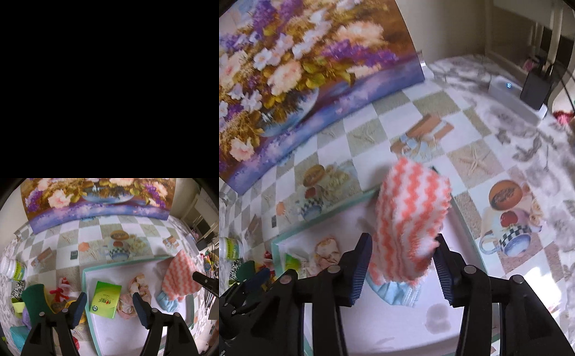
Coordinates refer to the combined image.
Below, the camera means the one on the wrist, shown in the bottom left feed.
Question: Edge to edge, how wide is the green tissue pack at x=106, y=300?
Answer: Somewhere near 1.8 inches.

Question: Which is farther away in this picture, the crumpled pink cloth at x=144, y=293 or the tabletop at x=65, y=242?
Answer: It would be the tabletop.

